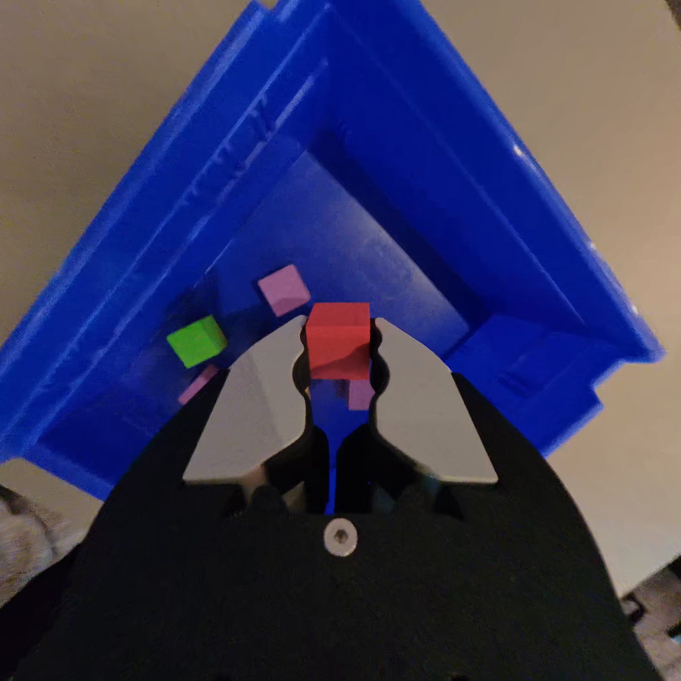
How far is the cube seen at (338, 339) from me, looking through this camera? about 11.4 cm
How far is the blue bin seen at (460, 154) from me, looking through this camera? about 12.3 cm
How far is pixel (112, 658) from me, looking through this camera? about 3.8 cm
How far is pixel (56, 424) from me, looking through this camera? about 18.3 cm
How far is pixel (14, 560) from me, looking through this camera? about 37.0 cm
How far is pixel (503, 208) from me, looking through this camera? about 13.0 cm
